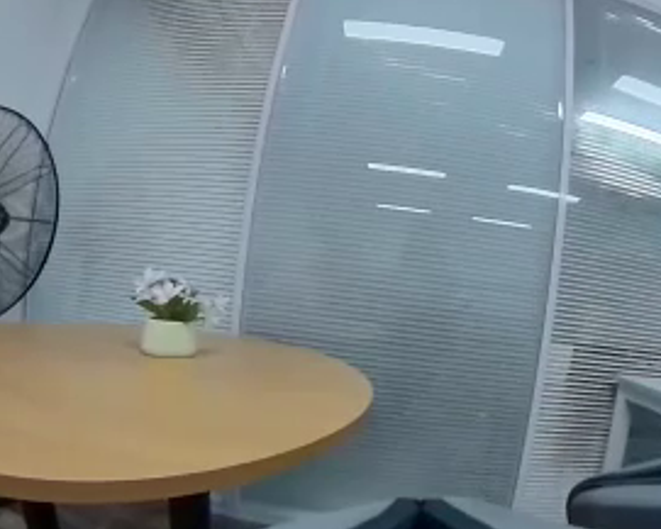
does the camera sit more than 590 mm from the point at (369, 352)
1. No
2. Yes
2
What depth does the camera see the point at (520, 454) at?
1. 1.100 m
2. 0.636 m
1
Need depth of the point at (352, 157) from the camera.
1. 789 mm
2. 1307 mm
2
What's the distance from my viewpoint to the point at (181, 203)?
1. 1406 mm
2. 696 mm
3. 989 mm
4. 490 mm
1
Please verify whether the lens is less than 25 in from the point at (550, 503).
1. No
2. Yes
1
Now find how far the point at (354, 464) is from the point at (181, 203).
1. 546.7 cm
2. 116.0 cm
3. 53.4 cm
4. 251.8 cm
2
